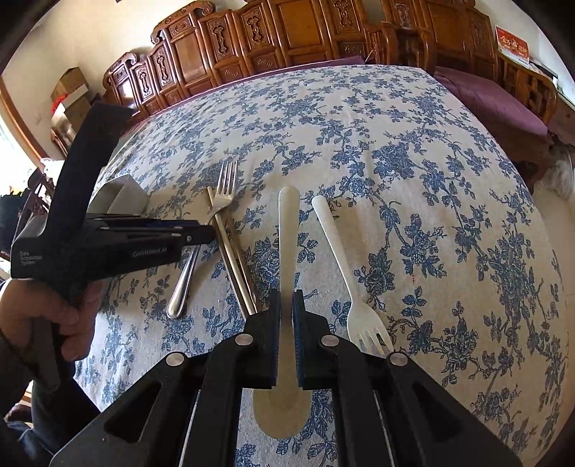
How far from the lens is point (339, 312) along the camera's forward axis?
0.149m

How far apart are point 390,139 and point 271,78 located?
45.0cm

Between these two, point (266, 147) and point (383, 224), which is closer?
point (383, 224)

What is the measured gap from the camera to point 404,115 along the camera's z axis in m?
0.258

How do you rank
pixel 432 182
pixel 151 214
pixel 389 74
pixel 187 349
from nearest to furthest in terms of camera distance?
pixel 187 349 < pixel 432 182 < pixel 151 214 < pixel 389 74

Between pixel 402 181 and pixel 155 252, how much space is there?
0.219 m

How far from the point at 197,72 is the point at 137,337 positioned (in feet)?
4.911

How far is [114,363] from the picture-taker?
165mm

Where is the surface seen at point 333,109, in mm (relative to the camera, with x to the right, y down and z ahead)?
(76, -215, 304)

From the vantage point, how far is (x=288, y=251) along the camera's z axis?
13.4 centimetres

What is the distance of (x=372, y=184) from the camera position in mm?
201

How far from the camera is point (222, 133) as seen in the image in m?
0.342

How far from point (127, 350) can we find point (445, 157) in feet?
1.370

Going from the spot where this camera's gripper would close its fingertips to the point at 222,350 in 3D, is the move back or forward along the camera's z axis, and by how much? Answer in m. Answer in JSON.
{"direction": "back", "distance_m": 0.058}

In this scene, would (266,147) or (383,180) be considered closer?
(383,180)

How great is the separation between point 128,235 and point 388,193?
212 millimetres

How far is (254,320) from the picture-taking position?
0.314ft

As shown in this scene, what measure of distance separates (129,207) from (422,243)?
35.9 cm

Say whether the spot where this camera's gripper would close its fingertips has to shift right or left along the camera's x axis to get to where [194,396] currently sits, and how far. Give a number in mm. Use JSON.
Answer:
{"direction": "left", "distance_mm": 35}

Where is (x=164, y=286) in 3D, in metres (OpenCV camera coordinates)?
(-0.126, 0.046, 0.202)

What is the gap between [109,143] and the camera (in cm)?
8.6

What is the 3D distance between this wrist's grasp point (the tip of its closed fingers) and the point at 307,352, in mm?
54

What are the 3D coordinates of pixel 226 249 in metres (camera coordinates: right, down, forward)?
(-0.055, 0.006, 0.201)

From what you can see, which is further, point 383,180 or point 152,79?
point 152,79

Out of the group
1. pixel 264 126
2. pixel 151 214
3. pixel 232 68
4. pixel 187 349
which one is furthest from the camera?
pixel 232 68

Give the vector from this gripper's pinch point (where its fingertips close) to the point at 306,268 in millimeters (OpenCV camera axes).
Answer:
(15, -16, 45)

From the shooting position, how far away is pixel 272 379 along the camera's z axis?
0.217 ft
